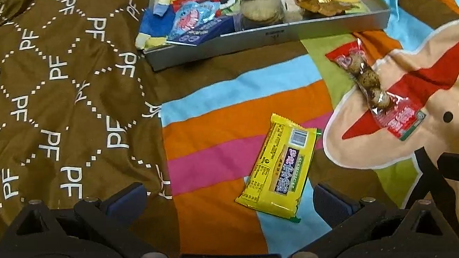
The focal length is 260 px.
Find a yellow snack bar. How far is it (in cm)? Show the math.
Position in the image: (277, 167)
Edges: (256, 158), (306, 178)
Apparent span = √((306 − 256)² + (178 − 158)²) = 54 px
Physical span ≈ 5.0 cm
Depth = focal length × physical span / apparent span = 260 × 5.0 / 54 = 24.1 cm
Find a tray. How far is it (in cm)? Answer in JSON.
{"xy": [272, 37], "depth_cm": 30.2}
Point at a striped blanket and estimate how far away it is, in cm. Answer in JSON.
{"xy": [227, 105], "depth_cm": 27.8}
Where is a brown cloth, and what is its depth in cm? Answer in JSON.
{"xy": [38, 78], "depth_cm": 24.5}
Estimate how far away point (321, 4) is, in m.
0.293
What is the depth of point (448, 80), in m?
0.238
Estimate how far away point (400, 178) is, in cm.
20.0
